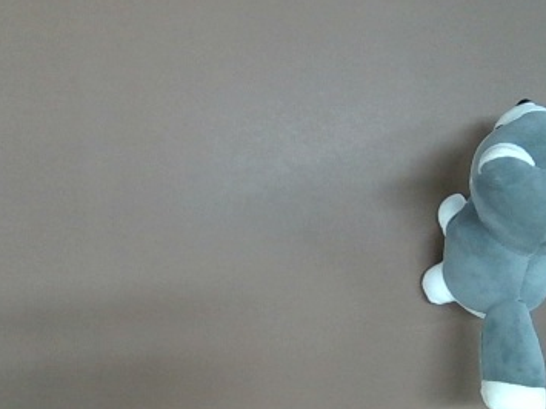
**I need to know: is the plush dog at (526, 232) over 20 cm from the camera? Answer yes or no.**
Yes.

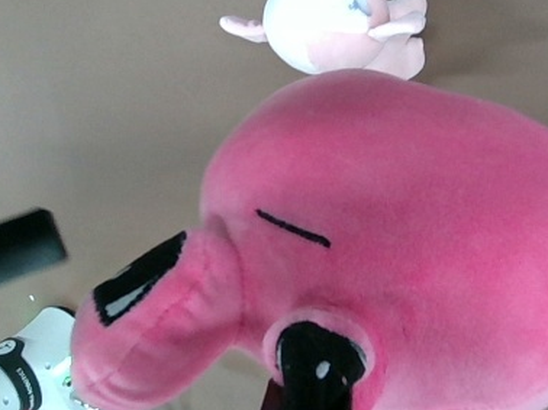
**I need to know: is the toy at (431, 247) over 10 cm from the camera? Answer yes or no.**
Yes.

